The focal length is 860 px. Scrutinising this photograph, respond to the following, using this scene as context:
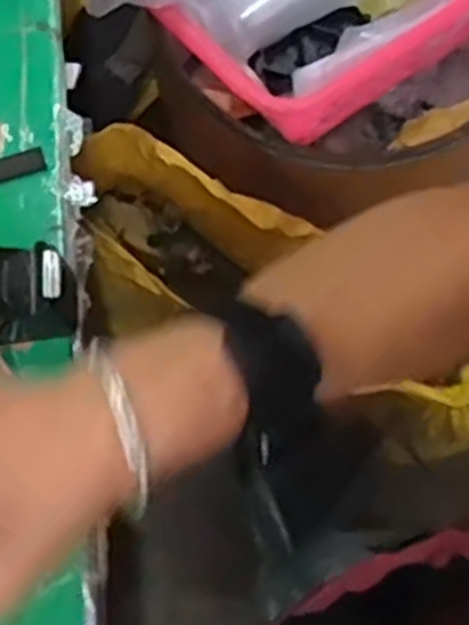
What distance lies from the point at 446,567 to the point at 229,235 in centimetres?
36.8

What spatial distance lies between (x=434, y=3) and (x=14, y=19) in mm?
329

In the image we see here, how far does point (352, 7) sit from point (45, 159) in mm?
336

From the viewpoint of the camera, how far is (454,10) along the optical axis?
676 mm

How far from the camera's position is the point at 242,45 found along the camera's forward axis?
2.339 ft

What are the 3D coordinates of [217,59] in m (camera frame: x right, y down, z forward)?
(-0.014, -0.203, 0.673)

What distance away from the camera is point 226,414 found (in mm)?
328

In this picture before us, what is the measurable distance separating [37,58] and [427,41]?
1.049 ft

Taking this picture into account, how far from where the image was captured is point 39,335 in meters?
0.510

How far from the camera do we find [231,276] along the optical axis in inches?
37.34

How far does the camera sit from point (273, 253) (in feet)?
2.554

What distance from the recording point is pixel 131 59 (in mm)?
885

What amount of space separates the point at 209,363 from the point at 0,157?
10.57 inches

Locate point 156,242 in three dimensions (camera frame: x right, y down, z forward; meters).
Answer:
(-0.086, -0.079, 0.940)

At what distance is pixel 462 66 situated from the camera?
2.541 feet

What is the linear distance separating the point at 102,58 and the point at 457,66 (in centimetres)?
39.5

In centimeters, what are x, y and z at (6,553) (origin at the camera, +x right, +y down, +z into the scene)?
(-8.1, 8.5, 30.7)

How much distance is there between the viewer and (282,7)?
0.706 m
